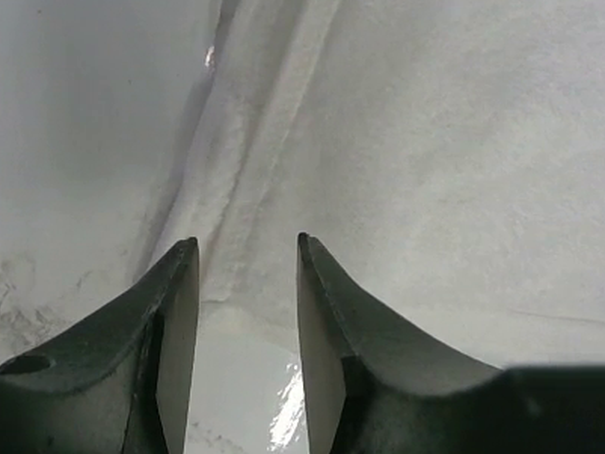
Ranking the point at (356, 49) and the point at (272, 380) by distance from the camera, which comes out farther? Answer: point at (272, 380)
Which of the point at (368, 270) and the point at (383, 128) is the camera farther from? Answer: point at (368, 270)
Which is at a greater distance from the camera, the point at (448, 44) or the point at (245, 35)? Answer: point at (448, 44)
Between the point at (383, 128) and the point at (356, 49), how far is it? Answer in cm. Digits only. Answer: 2.7
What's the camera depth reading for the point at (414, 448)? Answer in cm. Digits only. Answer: 5.3
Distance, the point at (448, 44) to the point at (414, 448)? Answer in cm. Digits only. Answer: 14.7
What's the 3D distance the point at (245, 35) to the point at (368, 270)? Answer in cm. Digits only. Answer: 9.7
